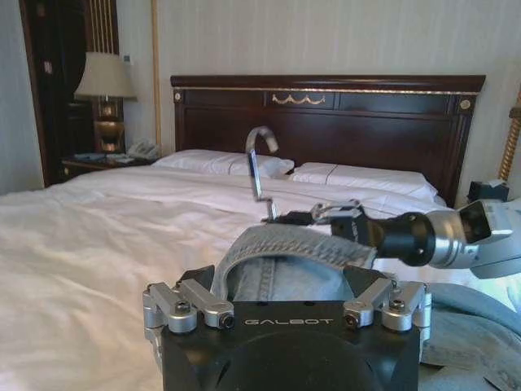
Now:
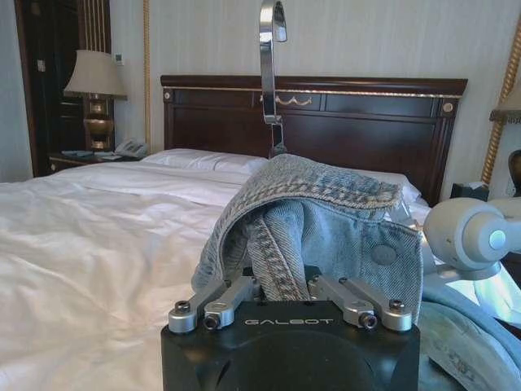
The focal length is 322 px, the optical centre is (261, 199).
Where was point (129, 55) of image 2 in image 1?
[137, 56]
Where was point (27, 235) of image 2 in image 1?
[64, 252]
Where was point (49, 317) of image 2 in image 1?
[107, 342]
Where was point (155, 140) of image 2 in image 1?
[167, 141]
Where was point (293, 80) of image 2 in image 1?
[306, 79]
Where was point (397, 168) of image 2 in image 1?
[413, 166]
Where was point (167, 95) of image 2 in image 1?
[177, 96]
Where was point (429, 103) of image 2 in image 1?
[445, 100]
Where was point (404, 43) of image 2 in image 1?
[420, 40]
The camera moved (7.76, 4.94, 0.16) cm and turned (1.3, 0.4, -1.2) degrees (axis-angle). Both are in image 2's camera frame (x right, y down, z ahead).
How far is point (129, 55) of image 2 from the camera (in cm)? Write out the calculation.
In image 1: (137, 56)
Lens distortion: small
Corrected for the turn = (137, 56) rotated by (-1.3, -0.4, 1.2) degrees = (139, 62)
Parallax in x = 139 - 129 = 10 px
Pixels from centre = 139 - 261 = -122 px
Depth = (focal length * move right - pixels from centre * move ahead) / parallax = (322 * 7.76 - (-122) * 0.16) / 10 = (2498.72 - (-19.52)) / 10 = 2518.24 / 10 = 251.8 cm
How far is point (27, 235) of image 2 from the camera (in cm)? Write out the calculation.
In image 1: (64, 252)
Lens distortion: small
Corrected for the turn = (64, 252) rotated by (-1.3, -0.4, 1.2) degrees = (59, 256)
Parallax in x = 59 - 27 = 32 px
Pixels from centre = 59 - 261 = -202 px
Depth = (focal length * move right - pixels from centre * move ahead) / parallax = (322 * 7.76 - (-202) * 0.16) / 32 = (2498.72 - (-32.32)) / 32 = 2531.04 / 32 = 79.1 cm
